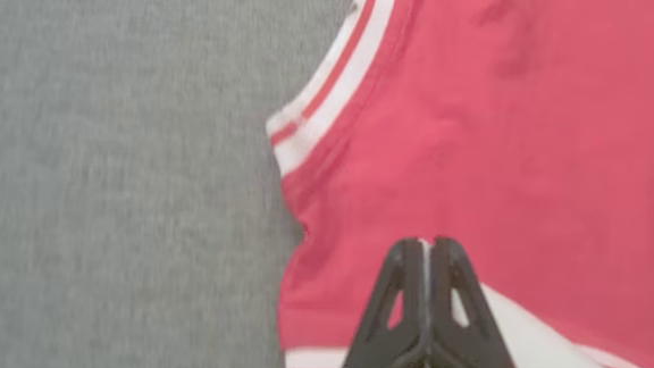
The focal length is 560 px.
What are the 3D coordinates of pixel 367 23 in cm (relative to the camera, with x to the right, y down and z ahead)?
(1.6, -6.0, 21.1)

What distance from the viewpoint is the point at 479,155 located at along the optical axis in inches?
7.56

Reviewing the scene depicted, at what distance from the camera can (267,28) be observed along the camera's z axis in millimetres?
211

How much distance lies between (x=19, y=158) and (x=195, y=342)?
3.02 inches

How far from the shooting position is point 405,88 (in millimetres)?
201

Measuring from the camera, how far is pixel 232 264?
18.0 centimetres

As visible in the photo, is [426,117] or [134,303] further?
[426,117]

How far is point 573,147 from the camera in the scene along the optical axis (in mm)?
200

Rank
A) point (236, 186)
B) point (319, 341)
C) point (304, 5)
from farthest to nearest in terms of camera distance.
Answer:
point (304, 5) > point (236, 186) > point (319, 341)

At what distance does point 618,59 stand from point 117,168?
0.19 metres

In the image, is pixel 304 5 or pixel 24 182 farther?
pixel 304 5

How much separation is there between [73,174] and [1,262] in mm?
31

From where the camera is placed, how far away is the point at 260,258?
0.18 m

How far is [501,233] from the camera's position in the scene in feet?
0.60

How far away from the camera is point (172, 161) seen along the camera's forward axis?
188mm

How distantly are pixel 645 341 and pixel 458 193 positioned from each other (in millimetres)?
85

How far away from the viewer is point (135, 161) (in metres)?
0.19

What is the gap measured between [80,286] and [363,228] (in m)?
0.08

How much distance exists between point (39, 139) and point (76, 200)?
23 mm

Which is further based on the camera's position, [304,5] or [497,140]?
[304,5]

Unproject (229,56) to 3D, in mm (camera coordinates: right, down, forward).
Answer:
(-33, -44, 204)

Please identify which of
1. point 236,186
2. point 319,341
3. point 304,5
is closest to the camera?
point 319,341

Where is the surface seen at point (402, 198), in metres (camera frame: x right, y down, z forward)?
(0.025, 0.005, 0.185)
